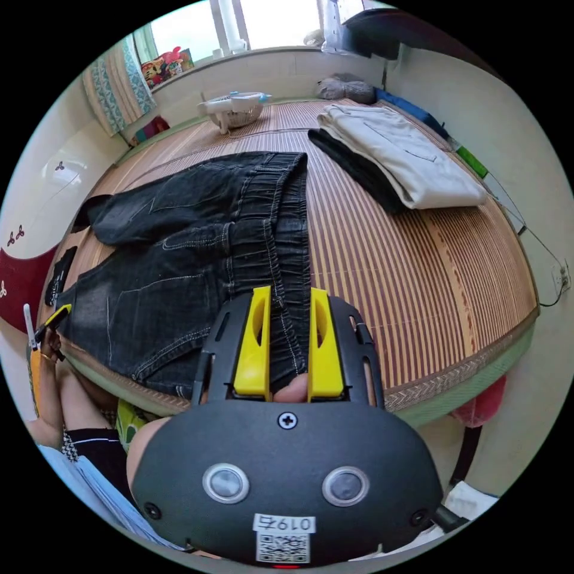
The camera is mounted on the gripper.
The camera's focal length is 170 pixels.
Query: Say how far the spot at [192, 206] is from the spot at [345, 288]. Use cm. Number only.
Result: 34.3
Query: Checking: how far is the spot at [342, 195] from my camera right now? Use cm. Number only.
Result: 27.9
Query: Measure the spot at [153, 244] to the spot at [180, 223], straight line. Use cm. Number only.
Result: 8.1
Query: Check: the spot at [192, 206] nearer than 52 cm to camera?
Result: Yes
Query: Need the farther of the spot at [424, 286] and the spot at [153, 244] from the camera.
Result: spot at [153, 244]
